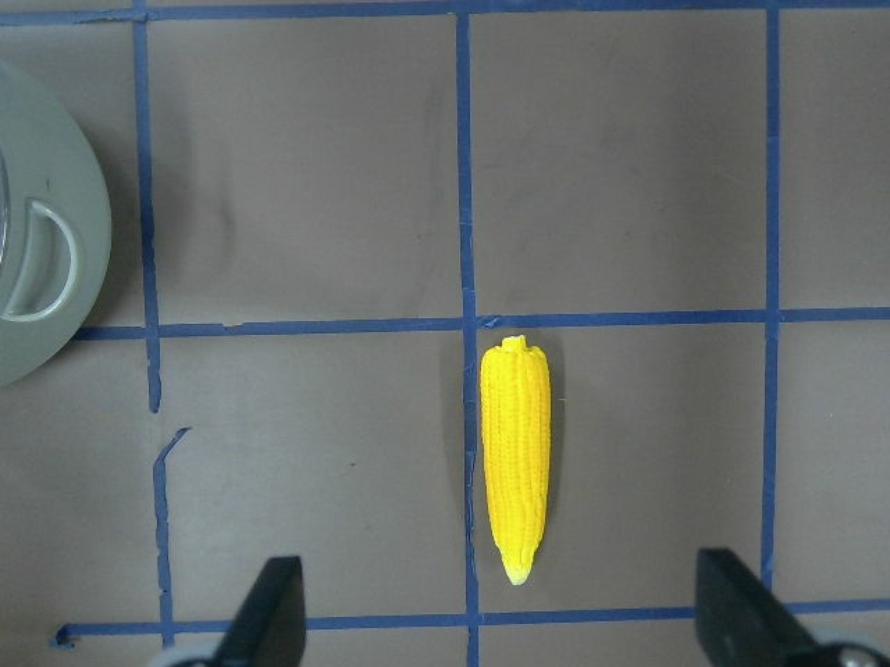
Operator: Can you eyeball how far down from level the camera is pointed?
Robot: 86°.
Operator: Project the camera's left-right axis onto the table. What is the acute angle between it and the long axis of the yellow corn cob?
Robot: 89°.
